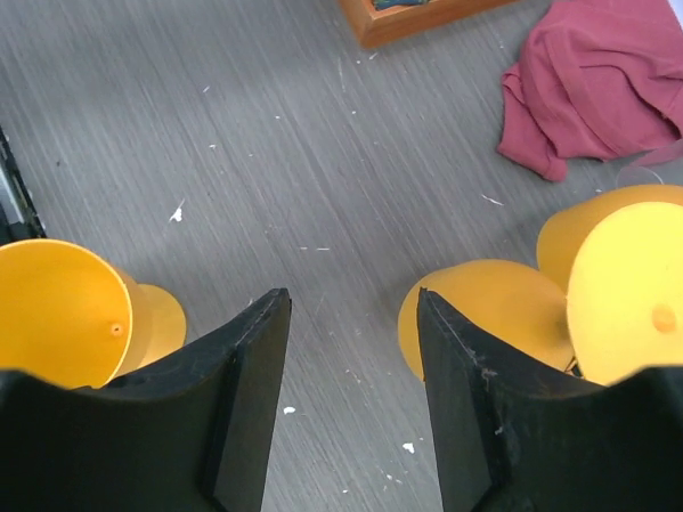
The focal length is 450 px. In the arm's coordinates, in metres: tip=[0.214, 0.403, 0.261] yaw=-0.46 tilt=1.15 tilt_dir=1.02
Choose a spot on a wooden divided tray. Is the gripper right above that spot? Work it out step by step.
Wooden divided tray: at (376, 27)
Spot straight below the gripper: (299, 338)
Offset right in the picture ≈ 0.057 m
Offset up in the picture ≈ 0.284 m
Picture right, in the arm's axes = (cos(yaw), sin(yaw)) = (cos(-0.46), sin(-0.46)) = (0.896, -0.444)
Picture up, in the arm's axes = (-sin(yaw), cos(yaw)) = (0.444, 0.896)
Move = offset right × picture right + offset up × picture up = 0.057 × (0.896, -0.444) + 0.284 × (0.444, 0.896) = (0.177, 0.229) m
Target = tip + move = (0.214, 0.403) + (0.177, 0.229) = (0.391, 0.632) m
Length of the move = √(0.177² + 0.229²) = 0.289 m
Lined up (within 0.02 m)? 0.289 ≥ 0.02, so no
